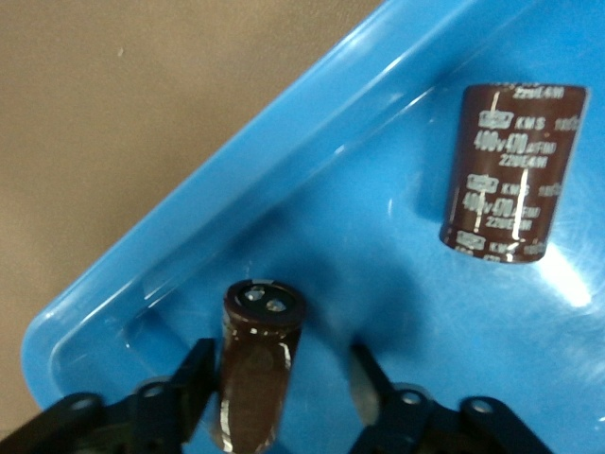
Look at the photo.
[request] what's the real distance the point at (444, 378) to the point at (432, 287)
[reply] I get 4.2 centimeters.
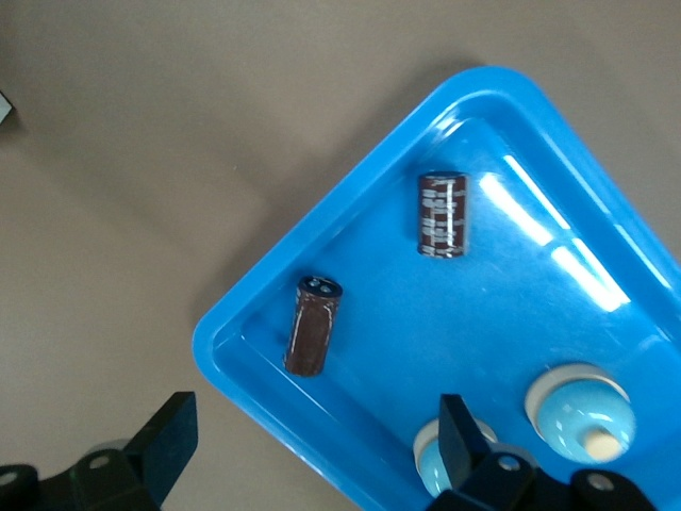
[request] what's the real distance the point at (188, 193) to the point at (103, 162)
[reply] I get 5.7 centimeters.
